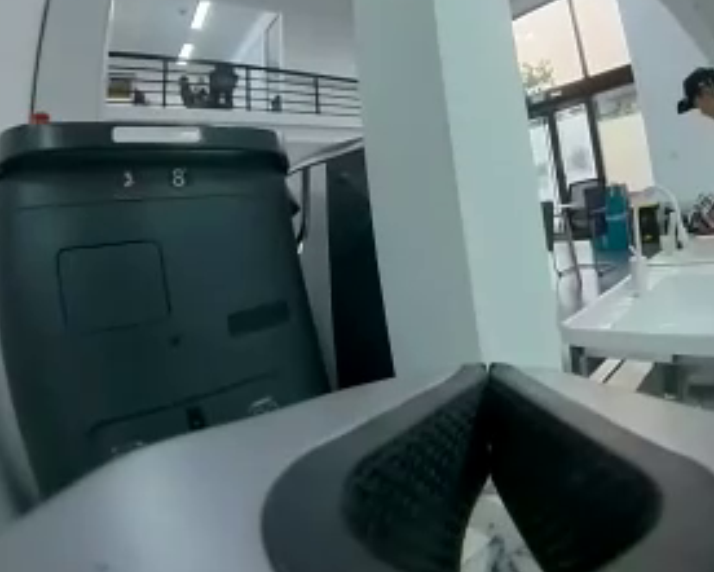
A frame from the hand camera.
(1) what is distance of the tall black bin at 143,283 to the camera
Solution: 62.5 cm
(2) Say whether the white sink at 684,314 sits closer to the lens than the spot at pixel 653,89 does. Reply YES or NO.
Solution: YES
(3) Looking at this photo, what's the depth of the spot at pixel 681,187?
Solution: 359.9 cm
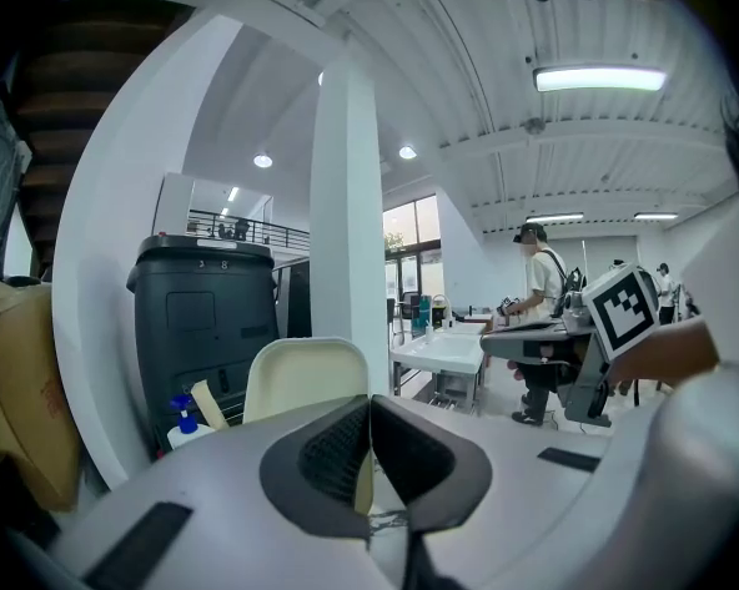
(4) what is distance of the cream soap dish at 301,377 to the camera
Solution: 11.6 cm
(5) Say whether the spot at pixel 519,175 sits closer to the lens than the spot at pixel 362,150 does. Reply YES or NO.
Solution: NO
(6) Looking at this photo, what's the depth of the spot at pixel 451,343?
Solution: 122.3 cm
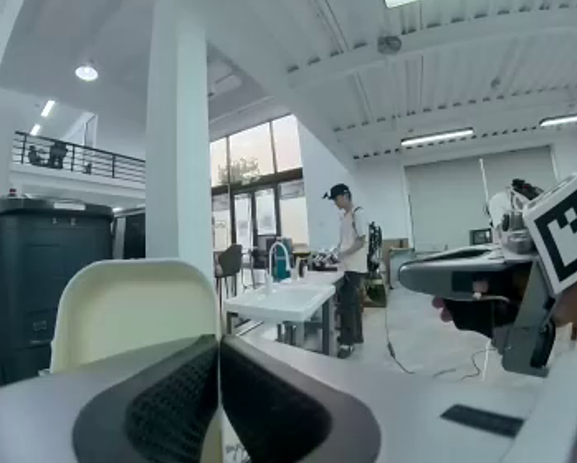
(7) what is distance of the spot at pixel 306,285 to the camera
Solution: 200.0 cm
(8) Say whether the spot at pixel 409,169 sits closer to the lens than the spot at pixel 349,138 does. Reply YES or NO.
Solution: NO
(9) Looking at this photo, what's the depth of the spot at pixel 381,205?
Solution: 552.5 cm
